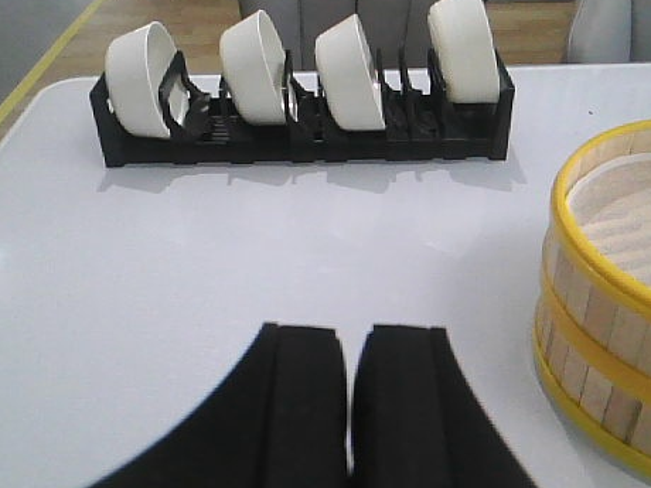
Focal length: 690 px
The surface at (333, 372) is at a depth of 10.2 cm.
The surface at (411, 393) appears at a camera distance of 9.7 cm.
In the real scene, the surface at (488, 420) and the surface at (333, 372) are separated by 2.3 cm, point to point.
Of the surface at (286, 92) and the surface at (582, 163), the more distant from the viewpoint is the surface at (286, 92).
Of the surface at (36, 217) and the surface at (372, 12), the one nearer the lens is the surface at (36, 217).
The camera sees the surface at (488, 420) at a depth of 9.3 cm.
